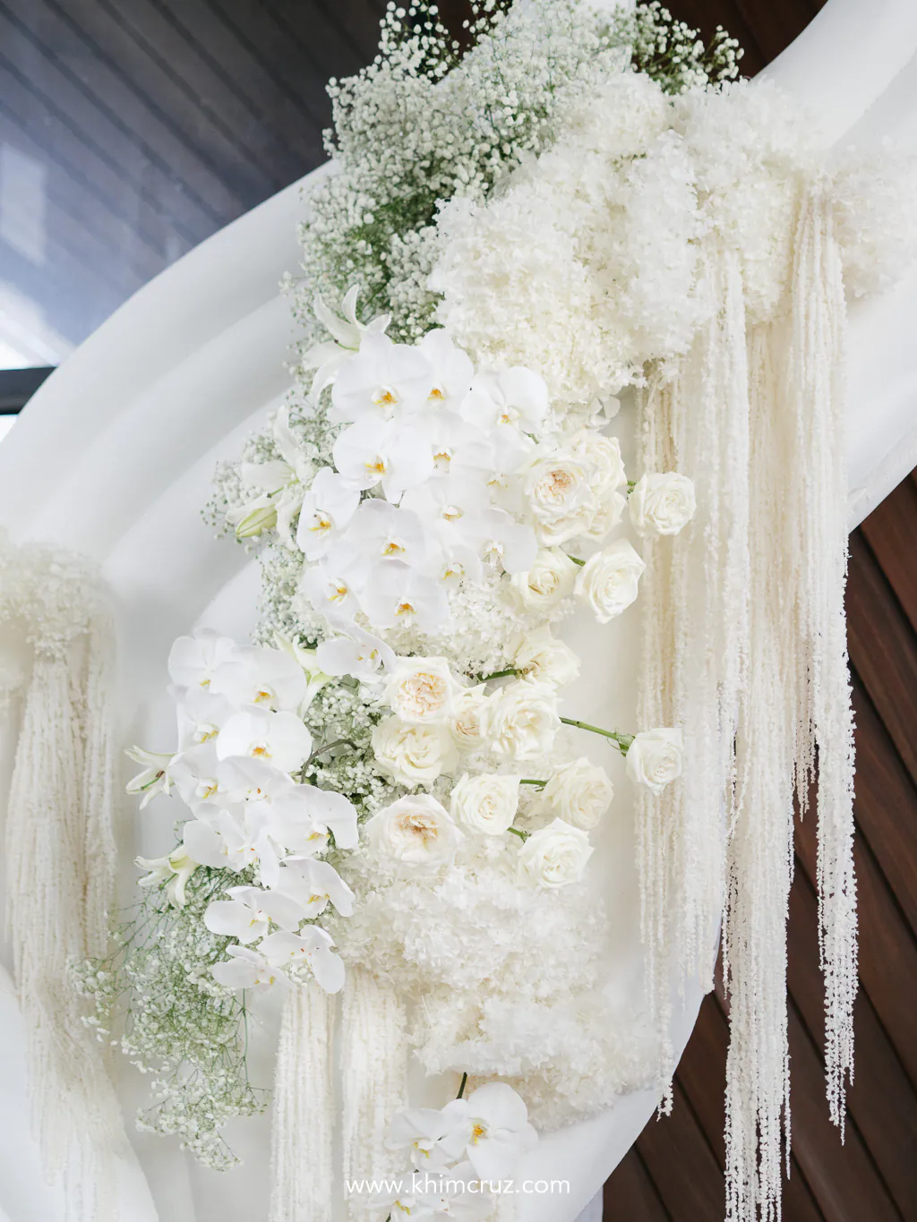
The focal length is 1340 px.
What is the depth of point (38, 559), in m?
1.810
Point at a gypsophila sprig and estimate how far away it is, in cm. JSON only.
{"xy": [176, 1018], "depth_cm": 139.6}
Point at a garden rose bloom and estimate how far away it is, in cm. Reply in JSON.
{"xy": [415, 831], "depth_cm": 121.0}
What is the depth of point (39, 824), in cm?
175.9
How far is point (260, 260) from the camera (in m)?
1.900
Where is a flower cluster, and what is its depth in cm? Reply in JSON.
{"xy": [254, 809], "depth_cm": 112.4}
